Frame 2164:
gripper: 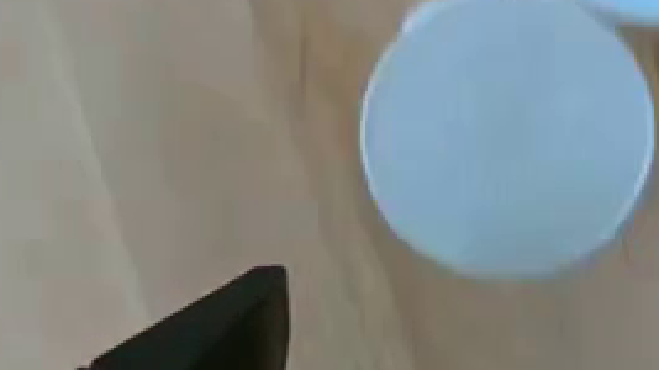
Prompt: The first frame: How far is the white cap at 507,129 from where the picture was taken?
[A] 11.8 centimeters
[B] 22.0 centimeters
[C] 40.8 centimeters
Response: A

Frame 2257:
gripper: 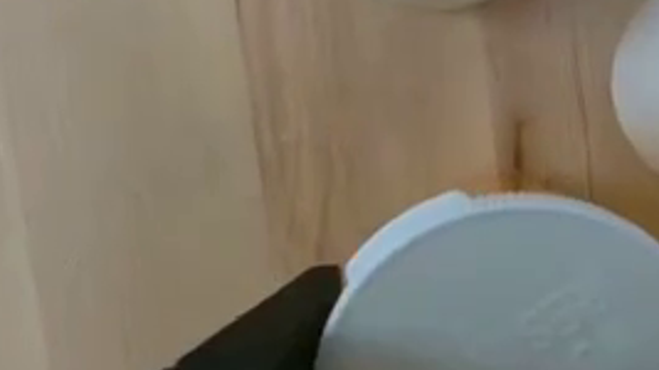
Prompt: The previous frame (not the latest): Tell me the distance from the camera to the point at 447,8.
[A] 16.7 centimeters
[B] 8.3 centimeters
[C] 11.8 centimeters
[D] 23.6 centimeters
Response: C

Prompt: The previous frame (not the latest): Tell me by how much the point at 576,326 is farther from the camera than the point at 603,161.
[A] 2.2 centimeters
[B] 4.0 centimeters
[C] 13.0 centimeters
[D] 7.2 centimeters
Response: D

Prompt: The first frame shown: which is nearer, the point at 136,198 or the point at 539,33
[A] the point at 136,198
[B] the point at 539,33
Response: B

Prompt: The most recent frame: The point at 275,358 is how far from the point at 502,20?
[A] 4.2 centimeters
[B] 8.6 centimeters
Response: B

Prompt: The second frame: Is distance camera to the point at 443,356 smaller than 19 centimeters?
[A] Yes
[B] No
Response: A

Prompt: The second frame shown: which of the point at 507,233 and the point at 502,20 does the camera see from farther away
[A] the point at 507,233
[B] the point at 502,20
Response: B

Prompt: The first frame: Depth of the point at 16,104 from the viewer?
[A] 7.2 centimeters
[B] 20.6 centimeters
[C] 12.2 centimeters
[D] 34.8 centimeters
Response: B

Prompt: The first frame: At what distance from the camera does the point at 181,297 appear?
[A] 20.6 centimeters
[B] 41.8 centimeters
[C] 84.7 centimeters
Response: A

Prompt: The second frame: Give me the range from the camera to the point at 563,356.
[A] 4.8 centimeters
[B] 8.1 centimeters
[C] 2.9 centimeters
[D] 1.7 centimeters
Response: B

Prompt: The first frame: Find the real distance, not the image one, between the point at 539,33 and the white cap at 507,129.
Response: 1.5 centimeters.

